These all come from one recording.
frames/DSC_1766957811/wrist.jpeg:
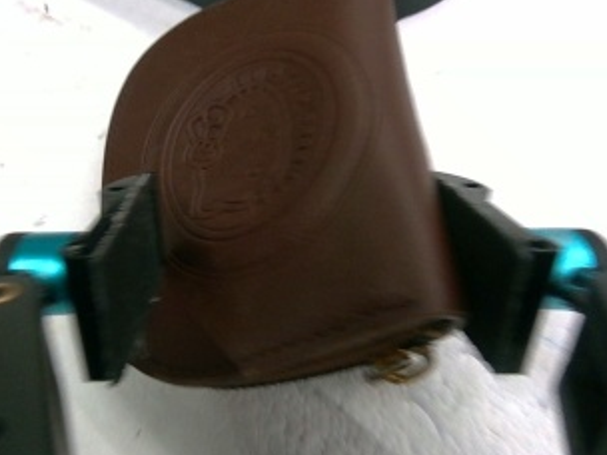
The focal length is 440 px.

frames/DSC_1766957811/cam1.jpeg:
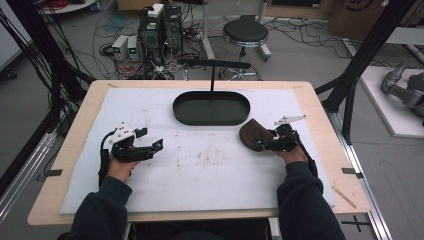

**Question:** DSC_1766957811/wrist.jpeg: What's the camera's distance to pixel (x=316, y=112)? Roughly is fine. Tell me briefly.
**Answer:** Close to 9 centimeters.

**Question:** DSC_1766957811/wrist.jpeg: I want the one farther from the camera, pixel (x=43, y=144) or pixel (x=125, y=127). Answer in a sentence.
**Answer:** Pixel (x=43, y=144) lies farther out.

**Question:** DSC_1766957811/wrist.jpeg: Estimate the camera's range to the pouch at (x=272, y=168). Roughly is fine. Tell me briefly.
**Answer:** Estimated at 9 centimeters.

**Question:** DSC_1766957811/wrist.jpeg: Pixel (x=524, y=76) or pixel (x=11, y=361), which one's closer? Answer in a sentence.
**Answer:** Pixel (x=11, y=361) is closer.

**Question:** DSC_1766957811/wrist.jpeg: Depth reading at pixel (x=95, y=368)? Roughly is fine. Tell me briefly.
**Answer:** 7 centimeters or so.

